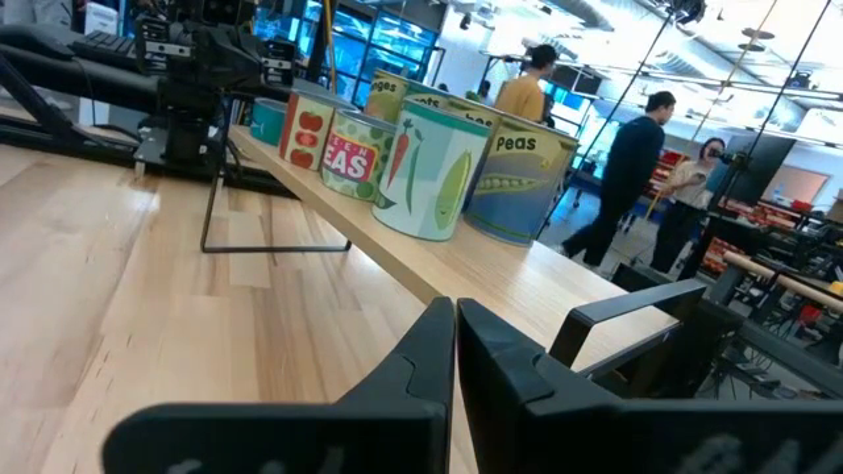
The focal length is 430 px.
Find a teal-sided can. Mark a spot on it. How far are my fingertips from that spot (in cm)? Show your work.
Where the fingertips would meet: pixel (459, 312), depth ≈ 10.9 cm
Teal-sided can: pixel (531, 150), depth ≈ 33.8 cm
Forward = object depth - fingertip depth = 33.8 - 10.9 = 22.9 cm
Right of the fingertips ≈ 7.9 cm
Down from the fingertips ≈ -8.9 cm
Distance = sqrt(forward^2 + right^2 + down^2) = sqrt(22.9^2 + 7.9^2 + (-8.9)^2) = 25.8 cm
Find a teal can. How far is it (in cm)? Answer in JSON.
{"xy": [268, 109], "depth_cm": 40.1}
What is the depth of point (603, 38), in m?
4.11
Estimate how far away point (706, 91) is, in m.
4.01
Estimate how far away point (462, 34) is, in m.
4.19
